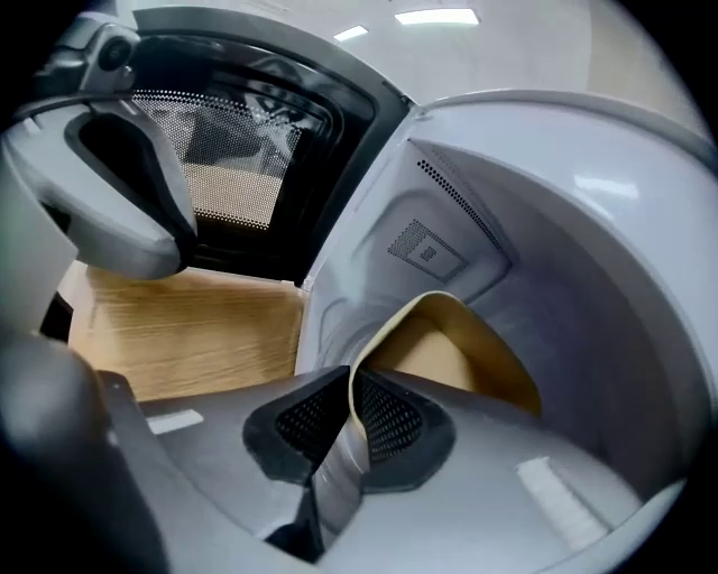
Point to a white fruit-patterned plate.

Not in frame

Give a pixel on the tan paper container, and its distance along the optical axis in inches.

(459, 348), 5.6 inches

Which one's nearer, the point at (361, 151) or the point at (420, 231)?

The point at (361, 151)

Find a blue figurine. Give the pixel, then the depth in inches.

No blue figurine in this image

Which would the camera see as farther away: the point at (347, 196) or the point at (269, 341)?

The point at (269, 341)

